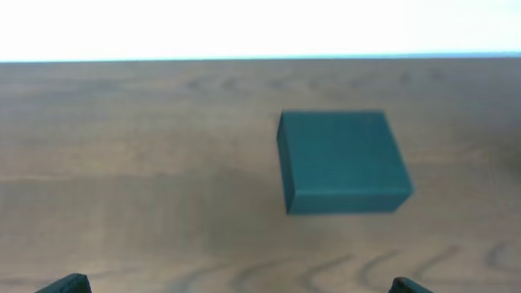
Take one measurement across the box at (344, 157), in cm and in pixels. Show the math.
True size ~ 19.5 cm
Opposite edges: (344, 112), (345, 212)
Apparent size = sqrt((345 - 344)**2 + (212 - 112)**2) = 100 px
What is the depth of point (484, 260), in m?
0.556
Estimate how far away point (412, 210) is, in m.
0.606
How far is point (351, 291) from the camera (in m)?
0.518
